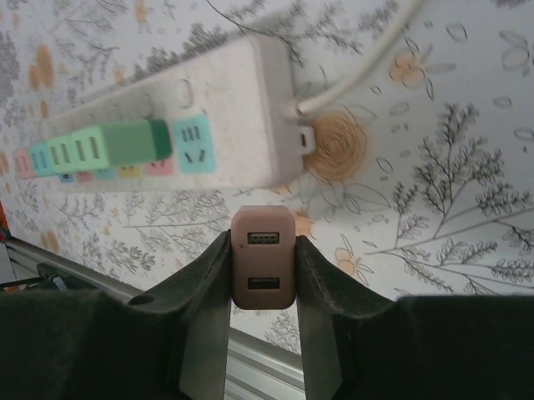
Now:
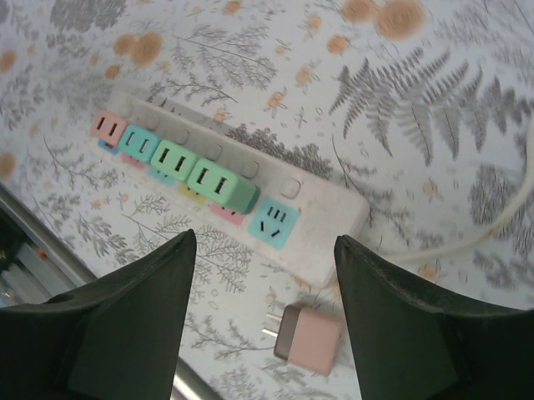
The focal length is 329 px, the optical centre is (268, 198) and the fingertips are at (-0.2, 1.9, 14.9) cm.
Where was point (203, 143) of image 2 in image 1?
[105, 115]
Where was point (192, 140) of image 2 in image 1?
[98, 119]
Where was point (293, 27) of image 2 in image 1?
out of view
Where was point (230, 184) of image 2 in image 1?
[99, 140]
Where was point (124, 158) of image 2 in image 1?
[78, 179]
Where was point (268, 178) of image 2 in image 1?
[162, 101]
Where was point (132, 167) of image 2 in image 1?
[86, 183]
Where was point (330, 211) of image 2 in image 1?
[228, 84]
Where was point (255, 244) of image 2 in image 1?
[195, 182]
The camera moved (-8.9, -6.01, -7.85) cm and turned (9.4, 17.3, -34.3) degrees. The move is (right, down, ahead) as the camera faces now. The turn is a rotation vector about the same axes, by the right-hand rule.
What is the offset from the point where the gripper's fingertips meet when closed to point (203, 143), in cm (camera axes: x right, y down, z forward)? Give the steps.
Same point in image 1: (105, 115)
Lens distortion: small
Corrected for the turn = (105, 115) rotated by (-9.4, -17.3, 34.3) degrees = (53, 40)
Parallax in x = 53 − 203 = -150 px
Pixels from centre = 53 − 268 = -215 px
Depth = (focal length × move right − pixels from centre × move ahead) / parallax = (329 × (-8.9) − (-215) × (-7.85)) / (-150) = (-2928.1 − 1687.75) / (-150) = -4615.85 / (-150) = 30.8 cm
Right of the camera = (x − centre x) × depth / focal length = (203 − 268) × 30.8 / 329 = -6.1 cm
Down from the camera = (y − centre y) × depth / focal length = (143 − 198) × 30.8 / 329 = -5.1 cm
Offset = (right, down, depth) − fingertips = (-6.1, -5.1, 30.8) − (-0.2, 1.9, 14.9) = (-5.9, -7.0, 15.9) cm
Between the fingers? no
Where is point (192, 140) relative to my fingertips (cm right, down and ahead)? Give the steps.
Same point in image 1: (98, 119)
Lens distortion: small
Corrected for the turn = (98, 119) rotated by (-9.4, -17.3, 34.3) degrees = (42, 38)
Parallax in x = 42 − 192 = -150 px
Pixels from centre = 42 − 268 = -226 px
Depth = (focal length × move right − pixels from centre × move ahead) / parallax = (329 × (-8.9) − (-226) × (-7.85)) / (-150) = (-2928.1 − 1774.1) / (-150) = -4702.2 / (-150) = 31.3 cm
Right of the camera = (x − centre x) × depth / focal length = (192 − 268) × 31.3 / 329 = -7.2 cm
Down from the camera = (y − centre y) × depth / focal length = (140 − 198) × 31.3 / 329 = -5.5 cm
Offset = (right, down, depth) − fingertips = (-7.2, -5.5, 31.3) − (-0.2, 1.9, 14.9) = (-7.0, -7.4, 16.4) cm
Between the fingers? no
